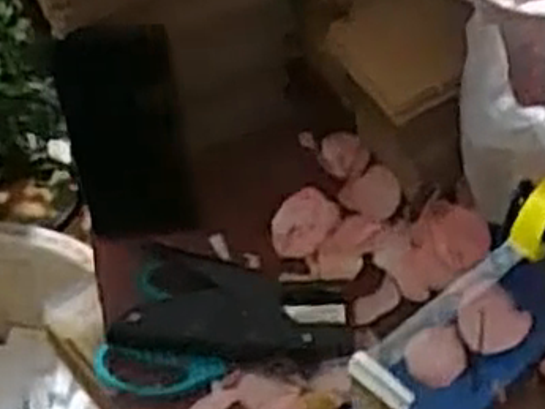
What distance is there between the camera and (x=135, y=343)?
2.373ft

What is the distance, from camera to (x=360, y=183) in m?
0.79

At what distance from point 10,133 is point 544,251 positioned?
55.97 inches

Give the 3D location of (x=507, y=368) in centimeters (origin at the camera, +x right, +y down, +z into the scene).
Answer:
(14.6, 10.1, 67.2)

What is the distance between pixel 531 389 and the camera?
2.274ft

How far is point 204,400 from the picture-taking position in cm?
70.8

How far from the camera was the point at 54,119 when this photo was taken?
1876mm

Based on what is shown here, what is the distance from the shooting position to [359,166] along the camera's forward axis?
31.30 inches

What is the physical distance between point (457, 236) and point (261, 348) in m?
0.16

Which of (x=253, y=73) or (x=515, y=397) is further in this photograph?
(x=253, y=73)

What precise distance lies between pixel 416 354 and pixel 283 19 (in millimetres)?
264

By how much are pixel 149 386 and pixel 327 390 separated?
117 millimetres

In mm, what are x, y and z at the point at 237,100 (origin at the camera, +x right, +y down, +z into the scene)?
(-27, -82, 857)

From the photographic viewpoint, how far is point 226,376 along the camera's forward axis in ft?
2.33

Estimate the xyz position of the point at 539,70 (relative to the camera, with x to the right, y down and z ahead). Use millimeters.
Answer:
(152, -76, 611)

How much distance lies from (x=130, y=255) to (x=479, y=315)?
25.6 centimetres

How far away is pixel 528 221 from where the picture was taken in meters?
0.61

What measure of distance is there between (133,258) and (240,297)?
0.318 ft

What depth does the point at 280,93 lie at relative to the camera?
85.5 centimetres
